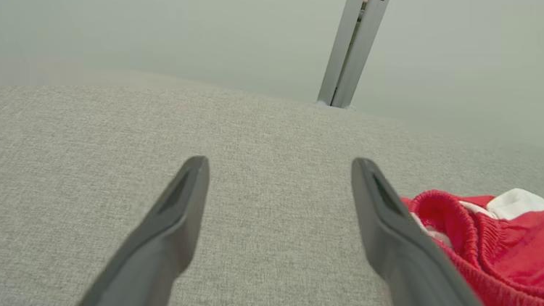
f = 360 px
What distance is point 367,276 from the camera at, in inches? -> 9.1 inches
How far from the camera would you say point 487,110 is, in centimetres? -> 79.2 centimetres
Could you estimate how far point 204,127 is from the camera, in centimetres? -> 34.2 centimetres
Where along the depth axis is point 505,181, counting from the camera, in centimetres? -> 37.1 centimetres
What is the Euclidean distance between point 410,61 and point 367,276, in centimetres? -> 61.1 centimetres
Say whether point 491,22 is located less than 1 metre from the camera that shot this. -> Yep
